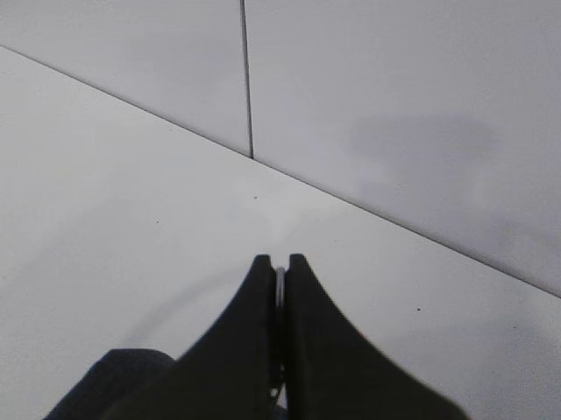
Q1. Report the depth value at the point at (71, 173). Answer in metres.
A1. Maybe 0.409 m.

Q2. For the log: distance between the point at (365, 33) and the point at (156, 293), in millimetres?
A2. That's roughly 241 mm.

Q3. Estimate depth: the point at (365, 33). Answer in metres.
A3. Depth: 0.263 m.

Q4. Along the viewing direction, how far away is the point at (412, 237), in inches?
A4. Approximately 14.4 in.

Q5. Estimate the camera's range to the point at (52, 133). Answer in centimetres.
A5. It's 44.1 cm away.

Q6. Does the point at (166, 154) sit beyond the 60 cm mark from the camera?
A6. no

